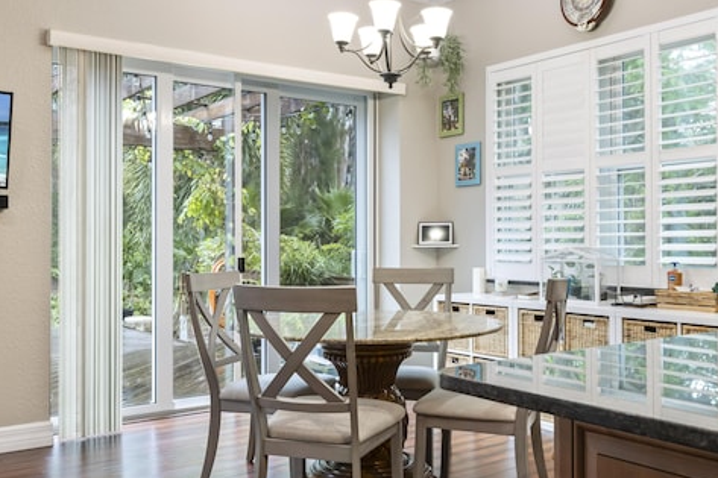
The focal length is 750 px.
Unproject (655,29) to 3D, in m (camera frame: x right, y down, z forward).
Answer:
(1.71, -1.21, 4.35)

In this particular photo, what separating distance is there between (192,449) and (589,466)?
9.87 ft

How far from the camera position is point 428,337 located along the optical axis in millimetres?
2914

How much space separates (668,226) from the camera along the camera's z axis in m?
4.27

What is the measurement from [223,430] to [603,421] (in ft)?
12.0

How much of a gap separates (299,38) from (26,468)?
319cm

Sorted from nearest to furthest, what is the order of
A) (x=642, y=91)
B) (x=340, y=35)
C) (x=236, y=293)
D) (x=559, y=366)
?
1. (x=559, y=366)
2. (x=236, y=293)
3. (x=340, y=35)
4. (x=642, y=91)

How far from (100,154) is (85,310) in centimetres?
90

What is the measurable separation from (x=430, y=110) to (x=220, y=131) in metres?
1.72

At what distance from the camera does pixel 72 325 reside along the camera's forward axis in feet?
14.1

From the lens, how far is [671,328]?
153 inches

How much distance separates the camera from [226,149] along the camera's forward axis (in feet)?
16.8

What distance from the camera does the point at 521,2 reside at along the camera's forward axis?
17.1ft

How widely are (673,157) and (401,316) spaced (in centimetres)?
187

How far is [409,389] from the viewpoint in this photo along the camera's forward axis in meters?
3.64

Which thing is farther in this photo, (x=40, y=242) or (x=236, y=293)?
(x=40, y=242)

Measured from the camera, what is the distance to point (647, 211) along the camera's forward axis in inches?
172

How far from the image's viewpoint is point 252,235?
5.26 m

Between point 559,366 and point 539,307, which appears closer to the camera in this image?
point 559,366

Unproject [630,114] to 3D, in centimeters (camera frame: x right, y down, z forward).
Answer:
(164, -75, 451)

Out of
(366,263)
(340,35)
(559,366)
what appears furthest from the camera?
(366,263)

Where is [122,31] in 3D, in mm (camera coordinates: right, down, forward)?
(-1393, -1222, 4529)

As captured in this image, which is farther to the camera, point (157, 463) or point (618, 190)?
point (618, 190)
